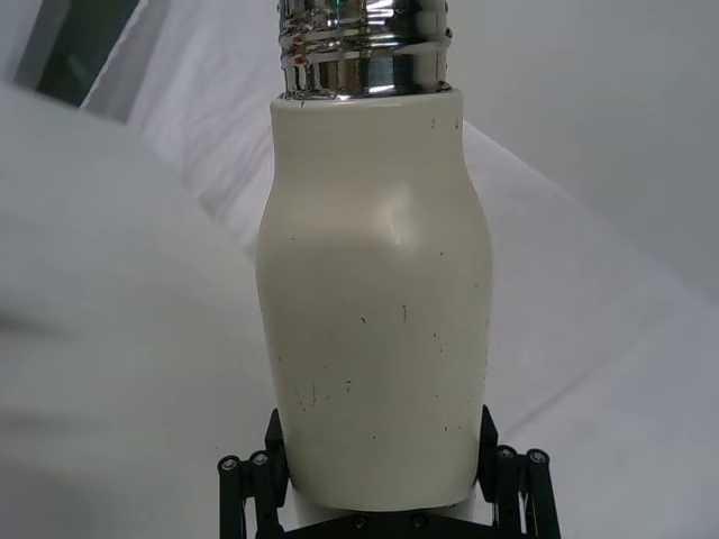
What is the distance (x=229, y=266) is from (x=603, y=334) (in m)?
0.428

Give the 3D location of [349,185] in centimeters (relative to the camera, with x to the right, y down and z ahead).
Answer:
(-0.3, -2.1, 10.3)

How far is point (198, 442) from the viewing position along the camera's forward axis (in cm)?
31.5

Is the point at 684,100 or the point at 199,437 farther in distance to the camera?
the point at 684,100

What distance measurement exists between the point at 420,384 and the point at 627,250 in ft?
1.332

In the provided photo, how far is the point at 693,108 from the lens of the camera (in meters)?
0.425

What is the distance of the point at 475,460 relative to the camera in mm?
148

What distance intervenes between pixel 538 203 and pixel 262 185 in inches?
15.76

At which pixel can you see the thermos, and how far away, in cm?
[376, 325], 11.1 cm

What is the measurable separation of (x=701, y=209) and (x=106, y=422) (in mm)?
533

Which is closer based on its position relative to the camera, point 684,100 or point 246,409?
point 246,409

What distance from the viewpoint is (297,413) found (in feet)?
0.443

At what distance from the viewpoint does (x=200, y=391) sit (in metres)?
0.356

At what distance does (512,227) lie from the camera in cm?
49.0

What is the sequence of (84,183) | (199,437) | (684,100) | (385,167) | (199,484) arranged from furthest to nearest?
(84,183)
(684,100)
(199,437)
(199,484)
(385,167)

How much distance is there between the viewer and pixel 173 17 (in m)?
0.778

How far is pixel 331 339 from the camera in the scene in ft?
0.379

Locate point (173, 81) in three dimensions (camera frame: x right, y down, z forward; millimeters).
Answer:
(-335, -344, 774)
